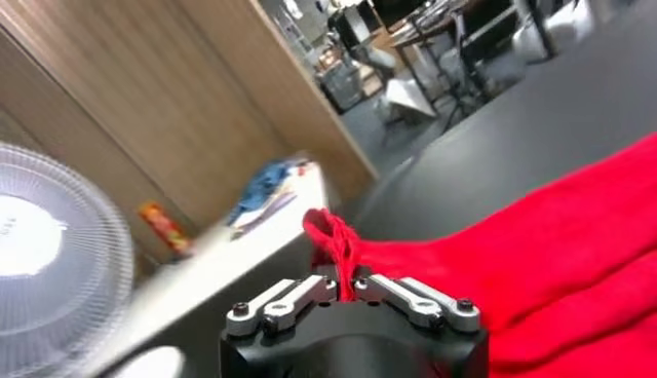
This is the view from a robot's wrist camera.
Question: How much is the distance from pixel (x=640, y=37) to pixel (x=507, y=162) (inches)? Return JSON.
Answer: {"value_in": 10.4}

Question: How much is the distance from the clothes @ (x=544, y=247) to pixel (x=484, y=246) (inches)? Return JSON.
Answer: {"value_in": 1.9}

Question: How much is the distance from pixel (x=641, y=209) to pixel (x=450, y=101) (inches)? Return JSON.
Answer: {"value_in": 126.2}

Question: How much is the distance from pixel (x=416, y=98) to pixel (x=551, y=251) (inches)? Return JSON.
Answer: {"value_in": 123.5}

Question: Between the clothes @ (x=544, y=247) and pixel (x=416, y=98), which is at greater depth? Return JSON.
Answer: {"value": "pixel (x=416, y=98)"}

